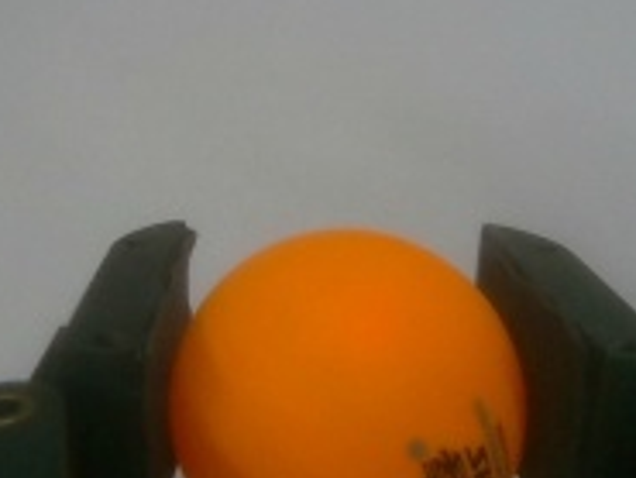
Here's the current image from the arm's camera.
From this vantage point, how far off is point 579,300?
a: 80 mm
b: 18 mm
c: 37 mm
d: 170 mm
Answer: a
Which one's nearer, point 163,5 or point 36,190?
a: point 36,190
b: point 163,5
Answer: a
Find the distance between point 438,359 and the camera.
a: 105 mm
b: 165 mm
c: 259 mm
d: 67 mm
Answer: d
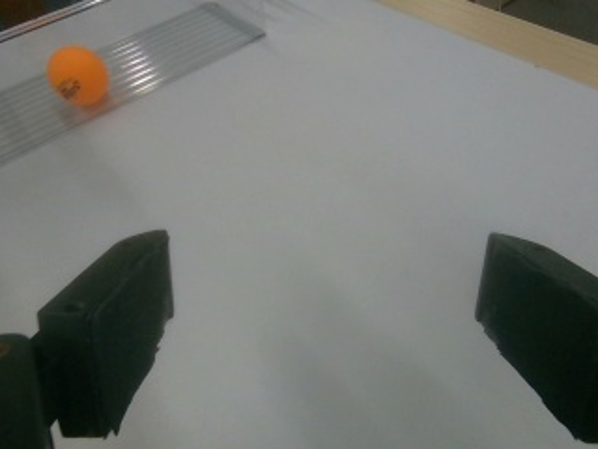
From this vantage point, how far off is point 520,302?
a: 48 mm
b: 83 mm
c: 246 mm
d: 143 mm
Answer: b
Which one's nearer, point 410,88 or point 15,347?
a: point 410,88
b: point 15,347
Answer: b
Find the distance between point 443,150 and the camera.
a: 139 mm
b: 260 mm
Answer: b
